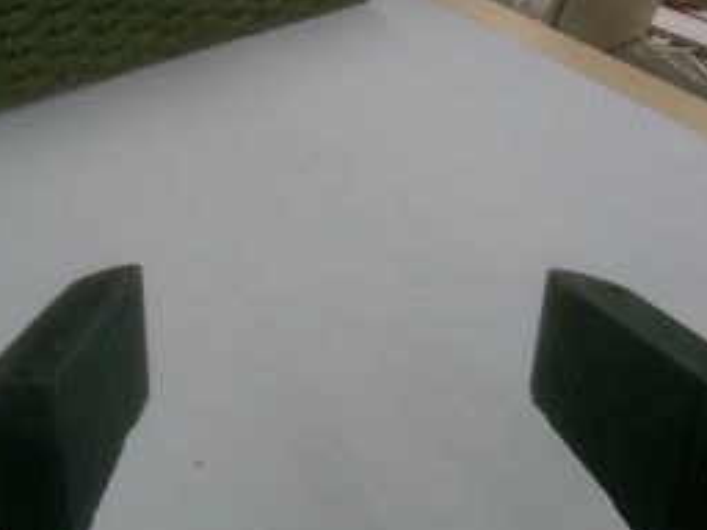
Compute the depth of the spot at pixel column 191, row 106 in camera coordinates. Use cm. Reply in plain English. The spot at pixel column 191, row 106 appears at a camera distance of 35.4 cm.
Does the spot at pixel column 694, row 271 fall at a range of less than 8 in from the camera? no
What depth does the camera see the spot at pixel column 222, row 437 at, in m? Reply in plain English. The distance between the lens and the spot at pixel column 222, row 437 is 0.212 m.
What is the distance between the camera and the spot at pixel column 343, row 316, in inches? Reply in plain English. From the lens, the spot at pixel column 343, row 316 is about 10.2 in away.
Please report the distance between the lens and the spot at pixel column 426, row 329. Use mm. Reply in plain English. The camera is separated from the spot at pixel column 426, row 329 by 261 mm.
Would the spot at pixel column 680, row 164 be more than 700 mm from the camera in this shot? no
